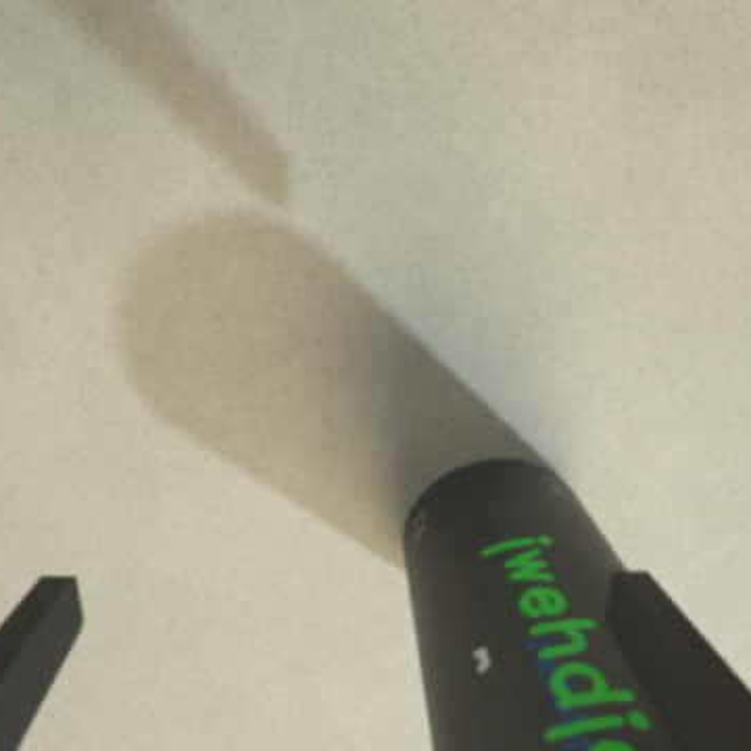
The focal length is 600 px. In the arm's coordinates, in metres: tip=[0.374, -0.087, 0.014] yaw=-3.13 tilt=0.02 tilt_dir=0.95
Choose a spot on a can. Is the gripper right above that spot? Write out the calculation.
Can: at (518, 618)
Spot straight below the gripper: (344, 399)
Gap right in the picture ≈ 0.040 m
Gap up in the picture ≈ -0.023 m
Picture right, in the arm's axes = (cos(yaw), sin(yaw)) = (cos(-3.13), sin(-3.13)) = (-1.000, -0.012)
Picture up, in the arm's axes = (-sin(yaw), cos(yaw)) = (0.012, -1.000)
Move = gap right × picture right + gap up × picture up = 0.040 × (-1.000, -0.012) + (-0.023) × (0.012, -1.000) = (-0.040, 0.023) m
New position = tip + move = (0.374, -0.087) + (-0.040, 0.023) = (0.334, -0.064) m
Distance to move = √((-0.040)² + 0.023²) = 0.046 m
Lined up (within 0.02 m)? 0.046 ≥ 0.02, so no
